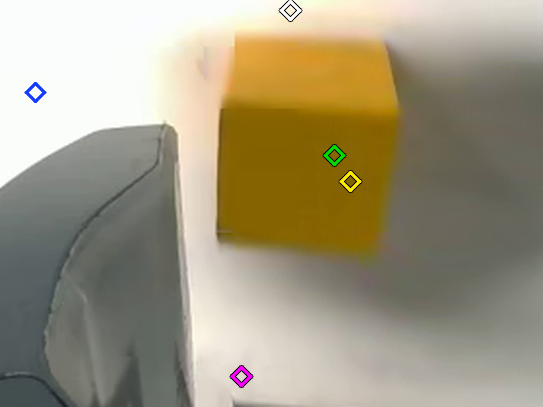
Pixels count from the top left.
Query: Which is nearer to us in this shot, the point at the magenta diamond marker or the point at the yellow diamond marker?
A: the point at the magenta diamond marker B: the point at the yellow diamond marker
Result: B: the point at the yellow diamond marker
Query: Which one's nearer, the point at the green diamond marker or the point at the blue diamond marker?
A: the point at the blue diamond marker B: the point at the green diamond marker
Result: B: the point at the green diamond marker
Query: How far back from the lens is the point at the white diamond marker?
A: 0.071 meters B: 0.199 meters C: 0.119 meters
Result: B: 0.199 meters
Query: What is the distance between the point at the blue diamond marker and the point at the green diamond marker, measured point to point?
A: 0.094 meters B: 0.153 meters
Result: A: 0.094 meters
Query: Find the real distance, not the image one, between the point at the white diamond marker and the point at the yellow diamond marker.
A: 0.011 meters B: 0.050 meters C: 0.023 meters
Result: B: 0.050 meters
